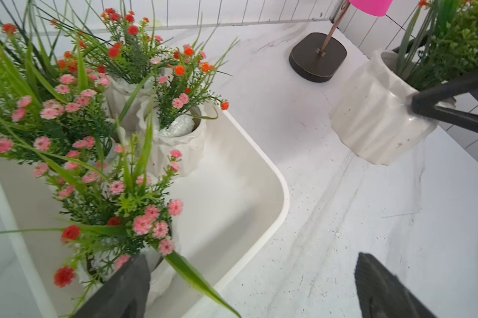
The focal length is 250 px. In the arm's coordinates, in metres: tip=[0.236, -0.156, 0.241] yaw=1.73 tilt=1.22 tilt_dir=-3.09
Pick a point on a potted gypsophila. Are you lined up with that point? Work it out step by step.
Potted gypsophila: pixel (475, 29)
Spot straight below the gripper: (209, 303)
Gap right in the picture ≈ 0.166 m
Gap up in the picture ≈ 0.153 m
Picture right, in the arm's axes = (cos(yaw), sin(yaw)) = (cos(1.73), sin(1.73)) = (-0.159, 0.987)
Picture up, in the arm's axes = (-sin(yaw), cos(yaw)) = (-0.987, -0.159)
Move = gap right × picture right + gap up × picture up = 0.166 × (-0.159, 0.987) + 0.153 × (-0.987, -0.159) = (-0.177, 0.140) m
Goal = tip + move = (0.236, -0.156) + (-0.177, 0.140) = (0.059, -0.016) m
Distance to move = √((-0.177)² + 0.140²) = 0.226 m
Lined up (within 0.02 m)? 0.226 ≥ 0.02, so no
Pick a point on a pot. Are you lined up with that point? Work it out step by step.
Pot: pixel (375, 123)
Spot straight below the gripper: (209, 303)
Gap right in the picture ≈ 0.136 m
Gap up in the picture ≈ 0.132 m
Picture right, in the arm's axes = (cos(yaw), sin(yaw)) = (cos(1.73), sin(1.73)) = (-0.159, 0.987)
Picture up, in the arm's axes = (-sin(yaw), cos(yaw)) = (-0.987, -0.159)
Move = gap right × picture right + gap up × picture up = 0.136 × (-0.159, 0.987) + 0.132 × (-0.987, -0.159) = (-0.152, 0.113) m
Goal = tip + move = (0.236, -0.156) + (-0.152, 0.113) = (0.084, -0.043) m
Distance to move = √((-0.152)² + 0.113²) = 0.189 m
Lined up (within 0.02 m)? 0.189 ≥ 0.02, so no
